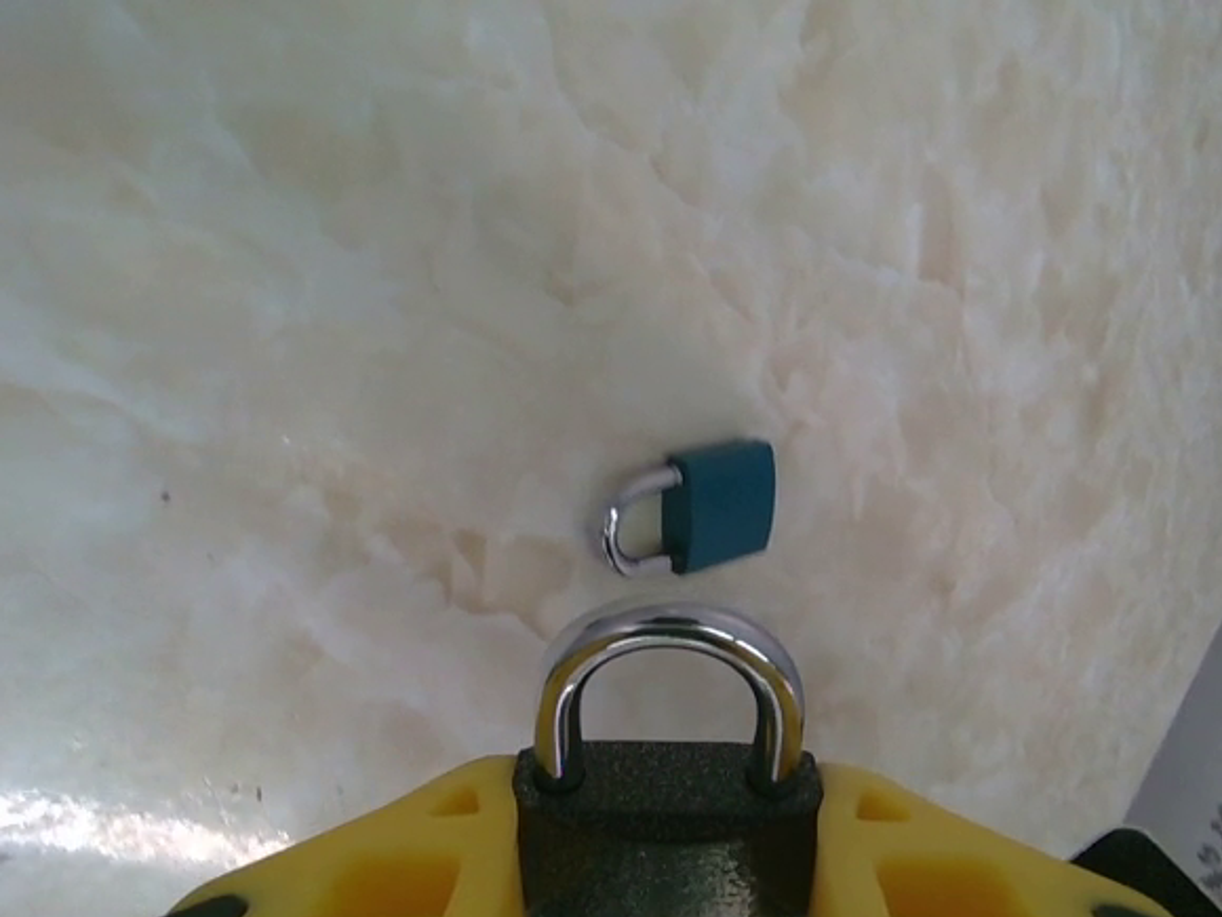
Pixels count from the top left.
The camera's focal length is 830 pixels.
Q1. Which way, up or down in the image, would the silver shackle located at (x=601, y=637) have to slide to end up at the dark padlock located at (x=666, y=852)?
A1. Down

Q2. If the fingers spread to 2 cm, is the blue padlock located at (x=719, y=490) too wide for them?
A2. Yep

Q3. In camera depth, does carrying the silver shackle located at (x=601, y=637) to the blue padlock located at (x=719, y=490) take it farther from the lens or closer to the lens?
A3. Farther

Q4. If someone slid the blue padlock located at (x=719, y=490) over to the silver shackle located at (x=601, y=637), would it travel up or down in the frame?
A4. Down

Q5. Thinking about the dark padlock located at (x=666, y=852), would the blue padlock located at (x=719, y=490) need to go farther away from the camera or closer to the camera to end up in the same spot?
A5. Closer

